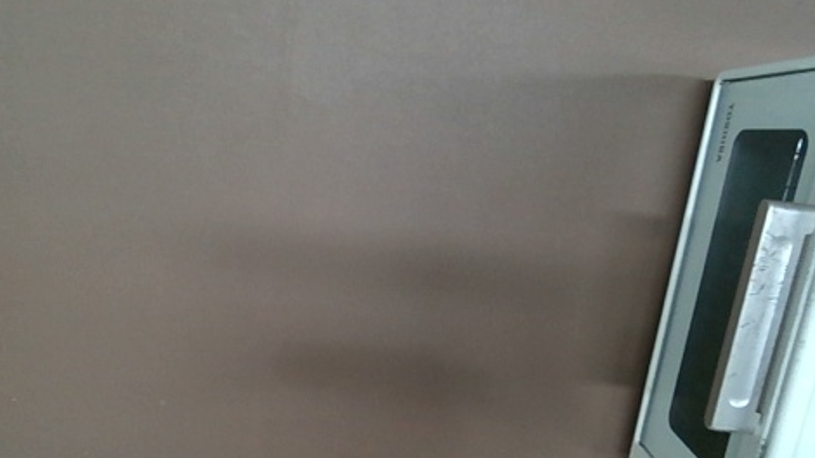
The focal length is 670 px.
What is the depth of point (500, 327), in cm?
57.2
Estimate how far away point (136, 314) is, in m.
0.575
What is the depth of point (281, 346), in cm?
58.0
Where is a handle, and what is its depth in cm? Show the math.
Position in the image: (781, 229)
Edge pixels: (728, 430), (791, 203)
Apparent span = sqrt((791 - 728)^2 + (430 - 203)^2) = 236 px
True span ≈ 13.4 cm
Depth = focal length * true span / apparent span = 670 * 13.4 / 236 = 38.0 cm
